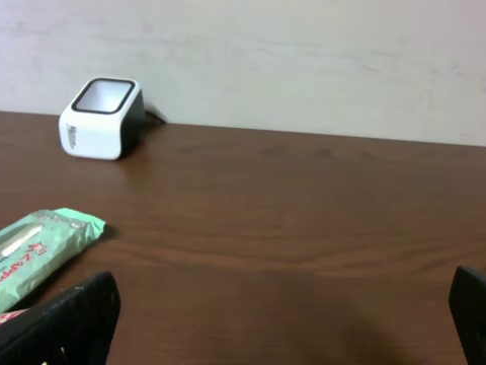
Query: How far do I shift left or right to line up with the green wipes pack (millimetres)? Reply in plain English.
Result: 213 mm left, roughly.
Query: how much further forward from the fingertips to the green wipes pack
(in millimetres) Reply in plain English.
Result: That'd be 141 mm.
